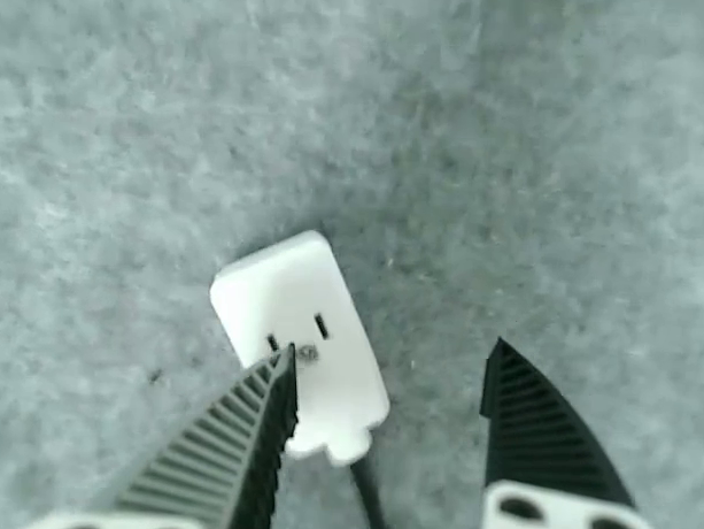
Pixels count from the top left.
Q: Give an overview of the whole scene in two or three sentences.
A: My two black ridged gripper fingers reach in from the bottom of the view, over a mottled grey surface. A white rectangular socket with slots in its face lies there, partly hidden by the left finger. A dark cord runs from its lower end, and the rest of the surface is mostly bare.
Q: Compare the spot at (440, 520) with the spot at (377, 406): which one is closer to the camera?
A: The spot at (377, 406).
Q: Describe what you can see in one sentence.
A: A white plastic outlet socket with a dark cord lies on a mottled grey surface, between two black ridged gripper fingers.
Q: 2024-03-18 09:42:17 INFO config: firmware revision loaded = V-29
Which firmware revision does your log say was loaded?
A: V-29
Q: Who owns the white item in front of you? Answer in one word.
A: Unknown
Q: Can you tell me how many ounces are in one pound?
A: 16 ounces
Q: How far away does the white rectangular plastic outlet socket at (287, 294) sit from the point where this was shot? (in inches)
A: 4.7 inches.
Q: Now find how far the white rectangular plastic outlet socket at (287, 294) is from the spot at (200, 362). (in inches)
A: 1.5 inches.
